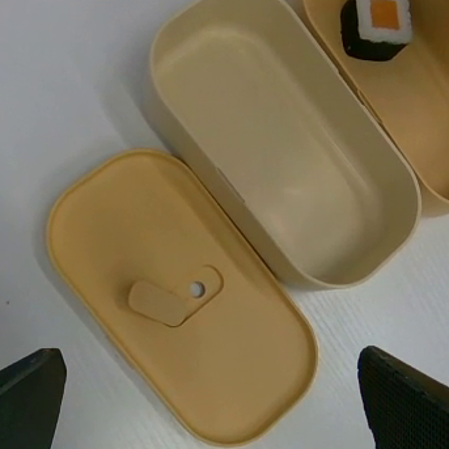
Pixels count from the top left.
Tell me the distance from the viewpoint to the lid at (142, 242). 30.6 cm.
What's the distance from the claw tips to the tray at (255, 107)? 23.4 cm.
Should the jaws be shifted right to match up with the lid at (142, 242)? No.
